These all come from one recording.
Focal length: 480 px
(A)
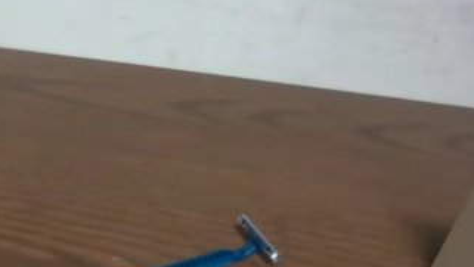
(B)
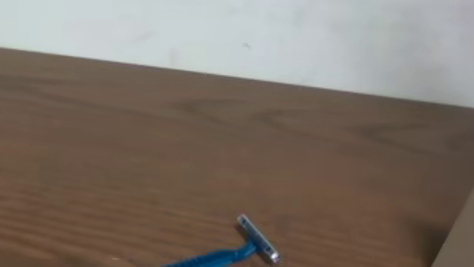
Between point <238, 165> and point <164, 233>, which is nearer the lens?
Point <164, 233> is nearer the lens.
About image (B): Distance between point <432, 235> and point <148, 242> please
It's about 0.227m.
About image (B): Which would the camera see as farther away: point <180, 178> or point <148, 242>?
Point <180, 178>, I'd say.
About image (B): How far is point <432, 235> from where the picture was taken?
About 0.407m.
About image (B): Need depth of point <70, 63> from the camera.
0.583m from the camera.
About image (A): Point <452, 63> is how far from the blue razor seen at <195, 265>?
I get 0.443m.
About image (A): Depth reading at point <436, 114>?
Somewhere near 0.614m.
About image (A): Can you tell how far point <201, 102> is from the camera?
I'd estimate 0.548m.
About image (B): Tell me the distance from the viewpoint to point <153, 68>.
I'd estimate 0.611m.
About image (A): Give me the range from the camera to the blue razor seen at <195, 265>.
It's about 0.324m away.
